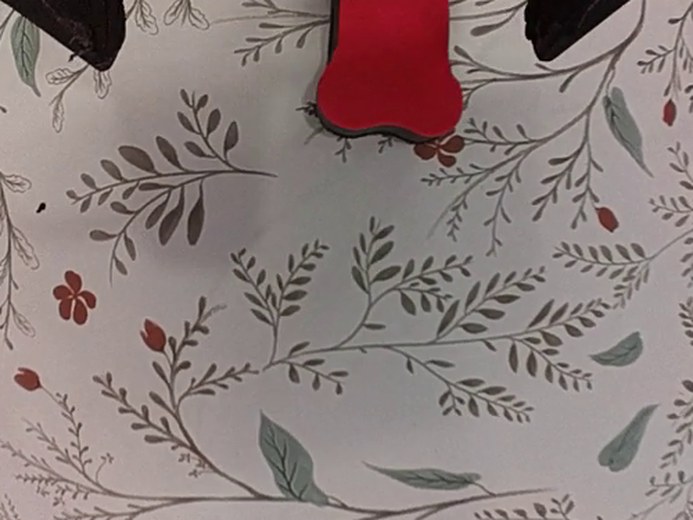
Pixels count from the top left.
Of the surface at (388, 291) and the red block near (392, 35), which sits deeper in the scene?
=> The surface at (388, 291).
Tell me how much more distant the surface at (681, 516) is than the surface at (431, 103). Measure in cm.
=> 4.2 centimeters.
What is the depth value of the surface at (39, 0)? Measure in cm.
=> 6.0 centimeters.
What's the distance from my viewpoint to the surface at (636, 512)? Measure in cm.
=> 15.7 centimeters.
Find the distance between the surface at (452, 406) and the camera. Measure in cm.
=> 14.7 centimeters.
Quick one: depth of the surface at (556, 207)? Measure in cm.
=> 14.2 centimeters.
